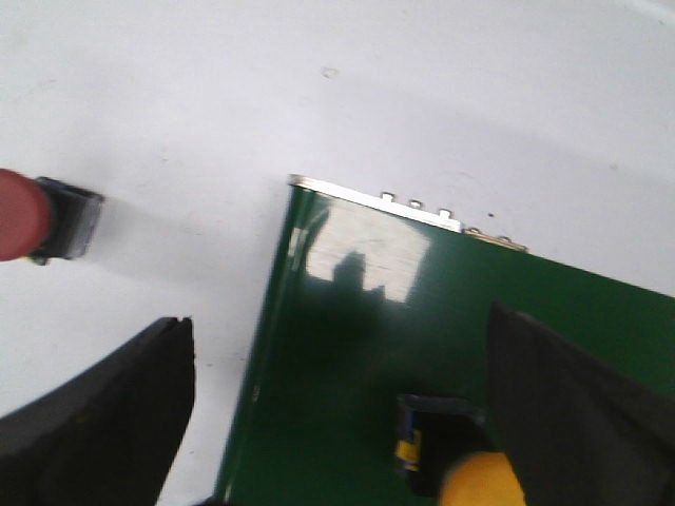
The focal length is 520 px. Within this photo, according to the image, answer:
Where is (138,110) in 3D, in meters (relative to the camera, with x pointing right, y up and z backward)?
(-0.111, 0.067, -0.290)

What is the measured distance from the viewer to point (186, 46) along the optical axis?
293 millimetres

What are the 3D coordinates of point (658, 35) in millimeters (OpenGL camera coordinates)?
(200, 121, -325)

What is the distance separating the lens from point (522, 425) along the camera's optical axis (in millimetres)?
103

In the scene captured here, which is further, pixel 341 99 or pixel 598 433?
pixel 341 99

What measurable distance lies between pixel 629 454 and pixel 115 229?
274 millimetres

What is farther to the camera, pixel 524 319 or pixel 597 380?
pixel 524 319

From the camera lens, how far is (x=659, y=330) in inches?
9.76

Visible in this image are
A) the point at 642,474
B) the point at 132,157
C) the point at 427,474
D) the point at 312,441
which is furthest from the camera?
the point at 132,157

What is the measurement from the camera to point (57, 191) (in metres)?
0.236

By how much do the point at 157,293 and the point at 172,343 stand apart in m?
0.195

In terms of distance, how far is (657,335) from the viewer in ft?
0.813

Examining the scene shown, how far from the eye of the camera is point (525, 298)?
241mm

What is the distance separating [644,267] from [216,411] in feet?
0.887

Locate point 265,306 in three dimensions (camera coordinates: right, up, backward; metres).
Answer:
(-0.033, -0.035, -0.236)

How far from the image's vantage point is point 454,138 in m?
0.309

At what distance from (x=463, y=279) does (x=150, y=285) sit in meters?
0.171

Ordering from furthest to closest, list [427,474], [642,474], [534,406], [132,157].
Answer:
[132,157] → [427,474] → [534,406] → [642,474]

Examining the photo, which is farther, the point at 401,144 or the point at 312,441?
the point at 401,144

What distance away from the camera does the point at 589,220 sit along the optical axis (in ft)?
1.043

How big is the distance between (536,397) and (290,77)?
242 millimetres

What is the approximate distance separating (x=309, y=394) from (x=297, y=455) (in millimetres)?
27

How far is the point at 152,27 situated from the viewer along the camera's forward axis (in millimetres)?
291
